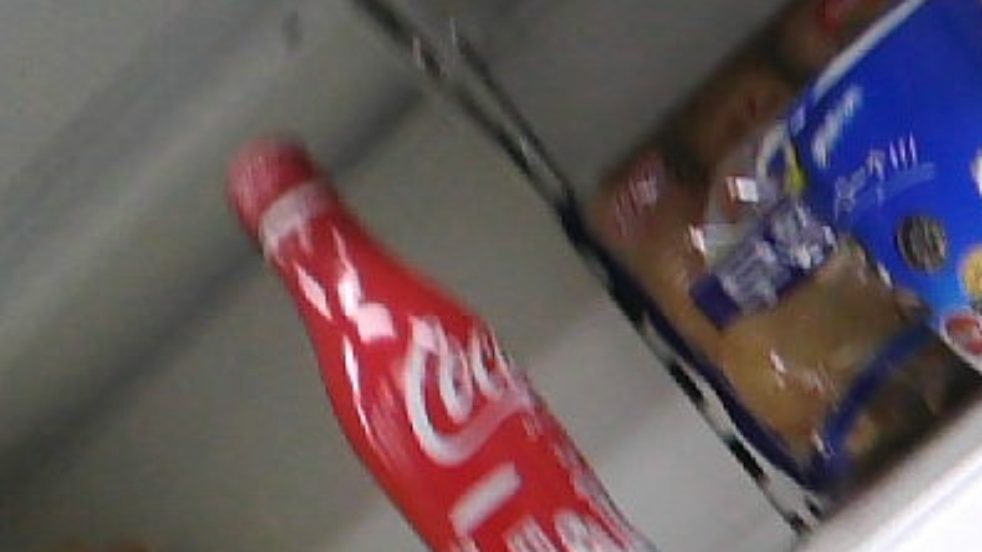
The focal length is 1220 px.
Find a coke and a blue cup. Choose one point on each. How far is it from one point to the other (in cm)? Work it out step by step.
Coke: at (451, 471), depth ≈ 34.6 cm
Blue cup: at (960, 147), depth ≈ 35.7 cm
Difference in the image plane ≈ 17.4 cm
Depth difference = 35.7 − 34.6 = 1.1 cm
Total distance = √(difference in the image plane² + depth difference²) = √(17.4² + 1.1²) = 17.4 cm
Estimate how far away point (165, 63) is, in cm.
45.2
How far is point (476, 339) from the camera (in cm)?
35.7
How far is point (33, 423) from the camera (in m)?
0.69
